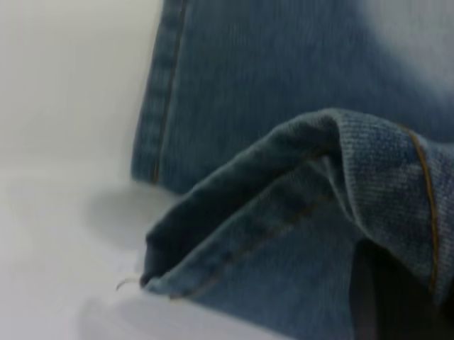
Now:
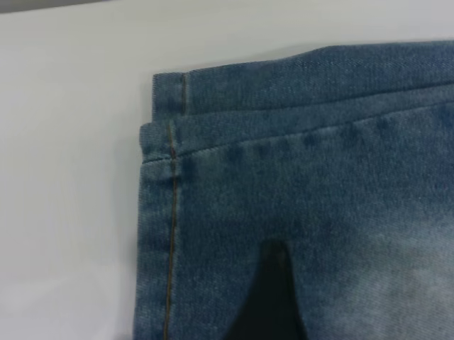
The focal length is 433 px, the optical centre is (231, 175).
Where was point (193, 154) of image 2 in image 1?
out of view
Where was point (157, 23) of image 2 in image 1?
out of view
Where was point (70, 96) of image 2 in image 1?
out of view
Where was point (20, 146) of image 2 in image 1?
out of view
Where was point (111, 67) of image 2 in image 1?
out of view
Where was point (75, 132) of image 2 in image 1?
out of view
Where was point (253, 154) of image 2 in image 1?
out of view
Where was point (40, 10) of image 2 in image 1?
out of view
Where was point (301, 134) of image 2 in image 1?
out of view
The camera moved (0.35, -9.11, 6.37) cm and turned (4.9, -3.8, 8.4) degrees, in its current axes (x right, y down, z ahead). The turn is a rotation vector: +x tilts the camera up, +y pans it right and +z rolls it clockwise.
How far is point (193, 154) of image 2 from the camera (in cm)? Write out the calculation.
Match in image 1: out of view, so can't triangulate
Depth ≈ 20.2 cm
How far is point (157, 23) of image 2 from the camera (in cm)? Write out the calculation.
Match in image 1: out of view, so can't triangulate
Depth ≈ 23.7 cm
